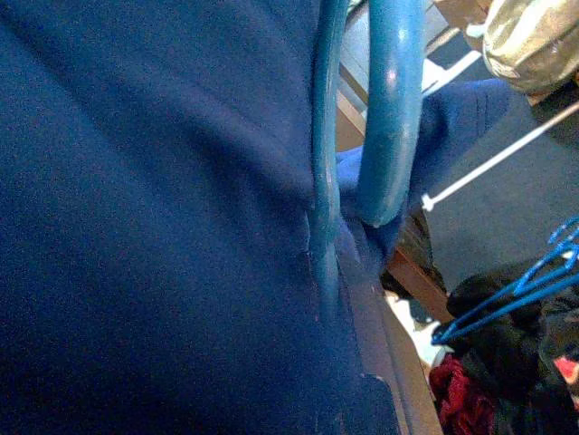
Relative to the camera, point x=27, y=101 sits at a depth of 5.8 centimetres.
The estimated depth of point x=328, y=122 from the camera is 8.0 centimetres.
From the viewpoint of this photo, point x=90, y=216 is 6.1 centimetres away.
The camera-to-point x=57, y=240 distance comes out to 6.0 centimetres.
